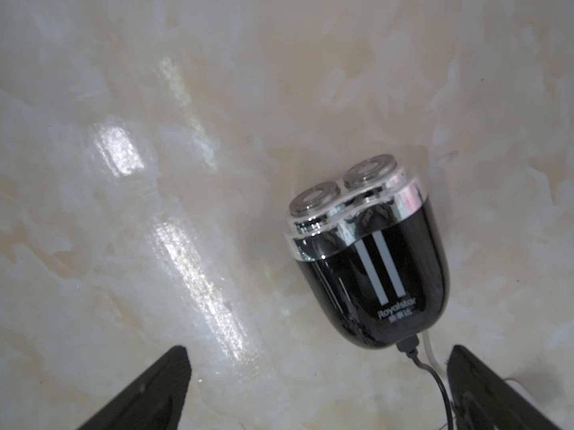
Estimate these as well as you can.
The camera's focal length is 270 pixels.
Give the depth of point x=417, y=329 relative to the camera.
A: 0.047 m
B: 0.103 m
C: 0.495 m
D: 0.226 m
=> B: 0.103 m
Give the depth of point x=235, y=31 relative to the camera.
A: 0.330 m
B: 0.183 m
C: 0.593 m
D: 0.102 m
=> D: 0.102 m
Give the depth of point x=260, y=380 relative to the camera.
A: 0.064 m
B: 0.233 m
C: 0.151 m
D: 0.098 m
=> C: 0.151 m
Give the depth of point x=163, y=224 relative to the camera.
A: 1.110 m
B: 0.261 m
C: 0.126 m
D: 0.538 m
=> C: 0.126 m
